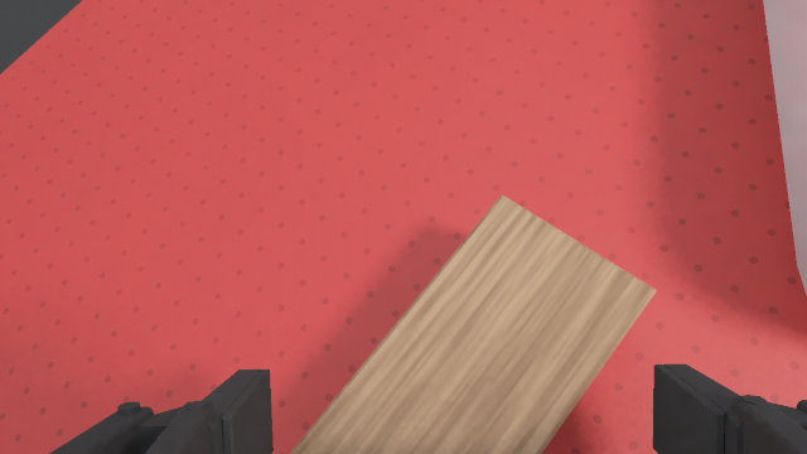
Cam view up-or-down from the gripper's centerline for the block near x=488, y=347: Up.
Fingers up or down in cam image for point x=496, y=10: Up.
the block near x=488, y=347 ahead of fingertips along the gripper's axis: 0.008 meters.
